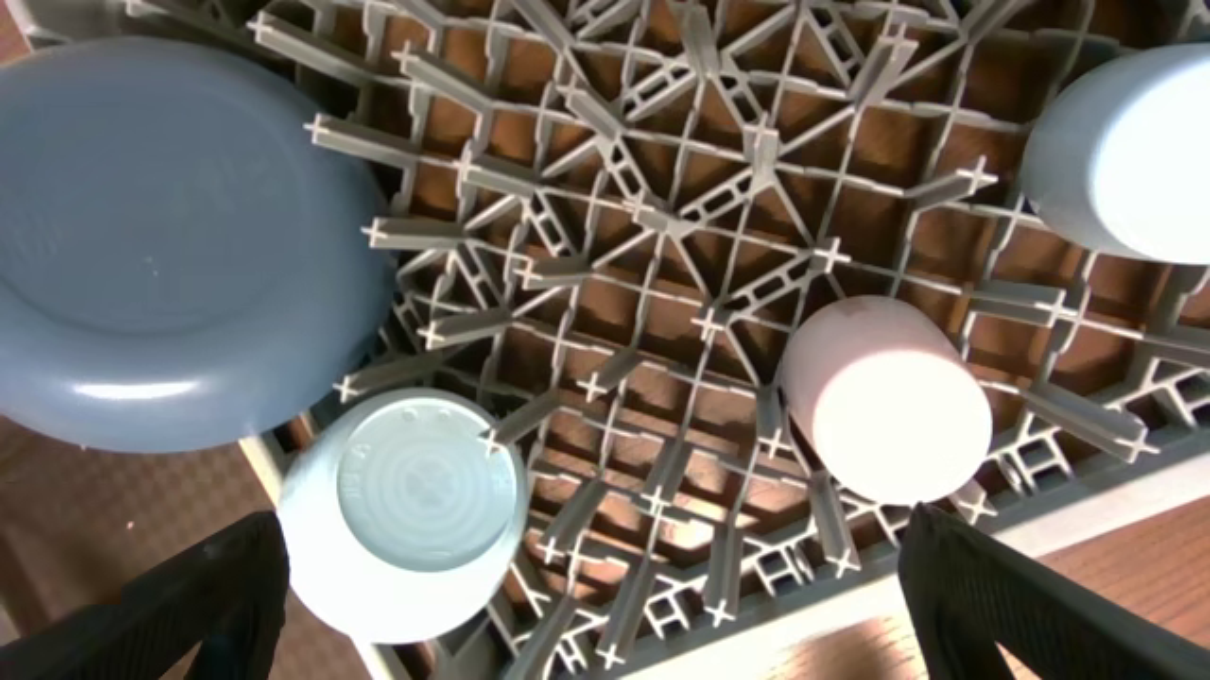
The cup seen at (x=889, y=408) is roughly 2.3 inches across.
